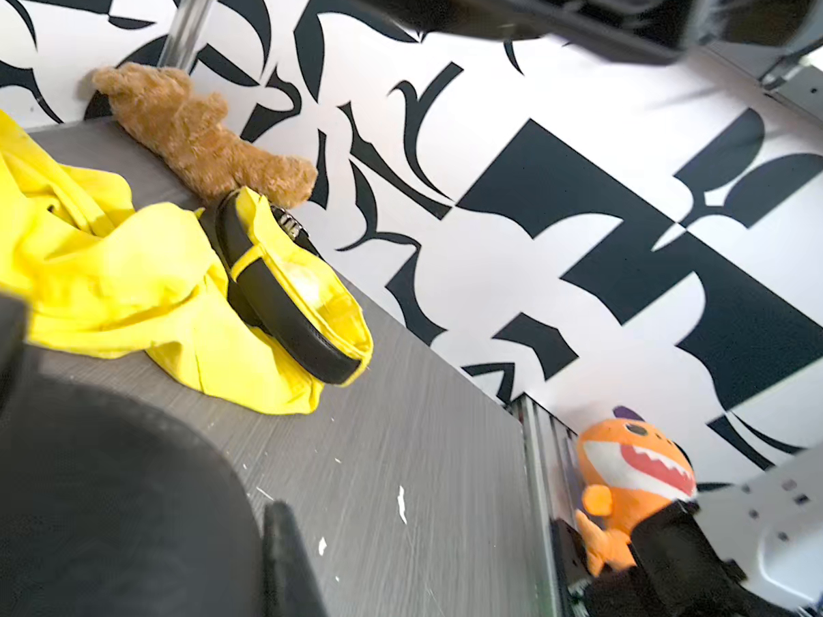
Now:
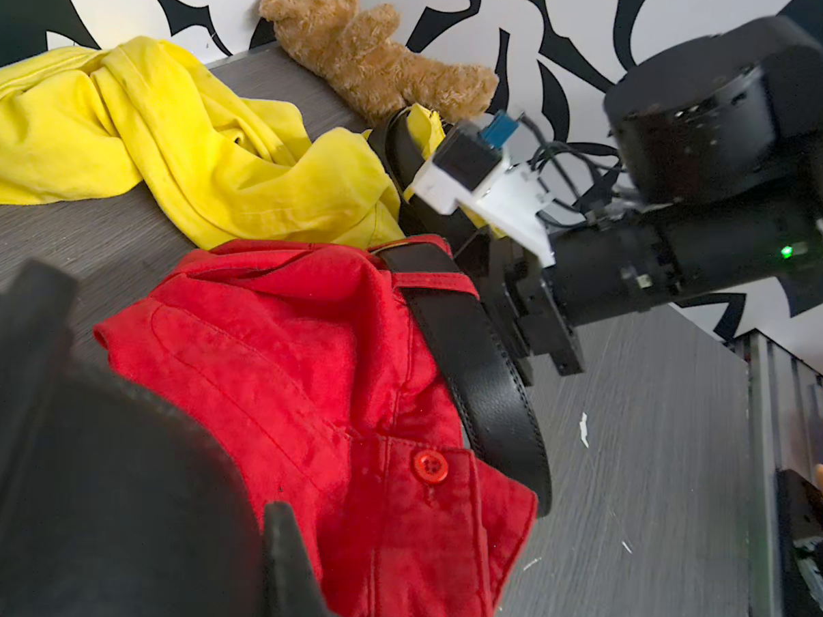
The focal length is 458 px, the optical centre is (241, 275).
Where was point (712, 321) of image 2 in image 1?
[494, 388]
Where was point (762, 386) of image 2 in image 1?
[533, 444]
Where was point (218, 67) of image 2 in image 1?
[41, 132]
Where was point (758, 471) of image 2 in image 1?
[538, 524]
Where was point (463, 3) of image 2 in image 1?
[287, 104]
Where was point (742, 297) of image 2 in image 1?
[512, 366]
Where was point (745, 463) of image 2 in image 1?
[528, 518]
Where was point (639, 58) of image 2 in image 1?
[424, 166]
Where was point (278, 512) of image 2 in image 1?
on the gripper
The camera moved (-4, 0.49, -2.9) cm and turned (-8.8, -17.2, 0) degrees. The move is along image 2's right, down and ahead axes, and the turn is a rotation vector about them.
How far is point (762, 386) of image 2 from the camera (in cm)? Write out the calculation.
In image 1: (533, 444)
Lens distortion: small, but non-square pixels can throw off triangulation
Estimated depth ≈ 53.2 cm
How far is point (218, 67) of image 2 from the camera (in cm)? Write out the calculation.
In image 1: (41, 132)
Lens distortion: small, but non-square pixels can throw off triangulation
Estimated depth ≈ 62.1 cm
